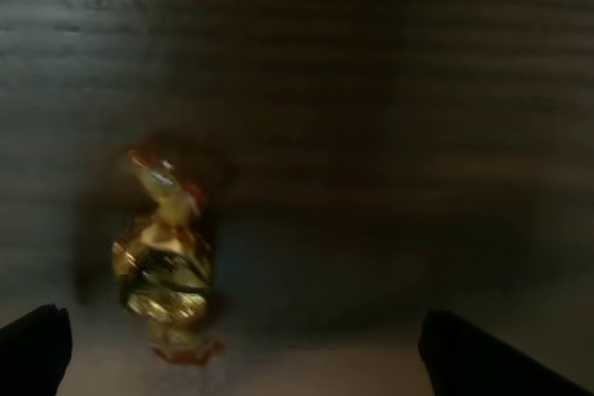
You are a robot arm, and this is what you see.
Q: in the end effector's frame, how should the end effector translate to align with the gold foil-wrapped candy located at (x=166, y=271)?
left by 1.7 cm, up by 1.7 cm

